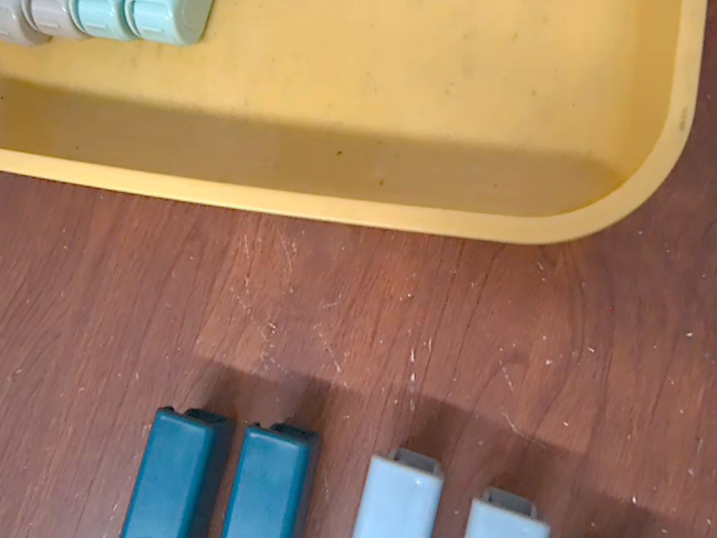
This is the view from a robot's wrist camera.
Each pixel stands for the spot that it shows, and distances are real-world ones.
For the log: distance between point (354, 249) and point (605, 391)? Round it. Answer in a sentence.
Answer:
Taking depth into account, point (354, 249) and point (605, 391) are 12 centimetres apart.
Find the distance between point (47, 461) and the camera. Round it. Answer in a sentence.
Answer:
Point (47, 461) is at a depth of 30 centimetres.
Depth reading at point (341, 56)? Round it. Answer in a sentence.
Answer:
Point (341, 56) has a depth from the camera of 30 centimetres.
